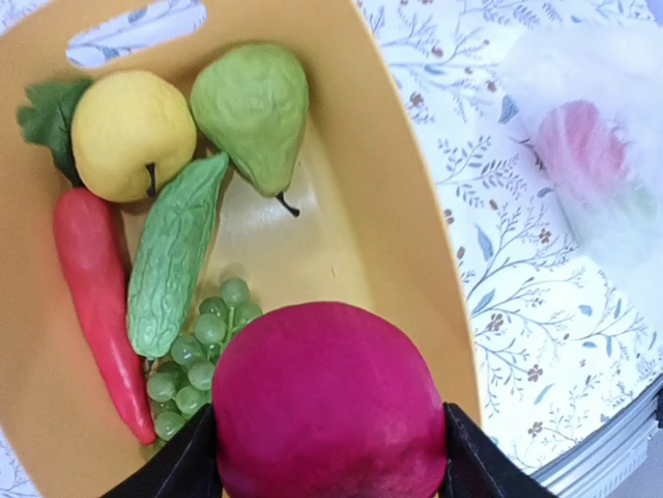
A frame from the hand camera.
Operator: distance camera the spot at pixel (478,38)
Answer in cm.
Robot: 26.1 centimeters
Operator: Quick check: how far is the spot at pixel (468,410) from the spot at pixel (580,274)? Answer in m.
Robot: 0.228 meters
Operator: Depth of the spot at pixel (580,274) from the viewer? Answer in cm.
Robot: 27.5 centimeters
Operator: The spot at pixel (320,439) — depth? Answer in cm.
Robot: 6.6 centimeters
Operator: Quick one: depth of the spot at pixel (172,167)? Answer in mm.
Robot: 187 millimeters
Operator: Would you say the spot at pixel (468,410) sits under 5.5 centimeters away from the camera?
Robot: no
